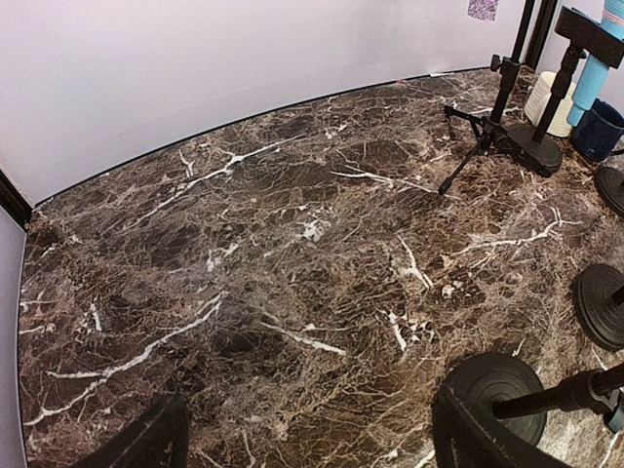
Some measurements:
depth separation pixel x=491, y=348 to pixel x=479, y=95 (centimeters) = 26
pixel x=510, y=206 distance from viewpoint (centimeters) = 38
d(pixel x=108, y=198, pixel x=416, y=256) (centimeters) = 42
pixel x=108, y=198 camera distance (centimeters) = 43
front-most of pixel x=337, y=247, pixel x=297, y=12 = pixel x=337, y=247
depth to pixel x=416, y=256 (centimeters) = 34
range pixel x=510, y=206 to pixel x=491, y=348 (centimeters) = 20
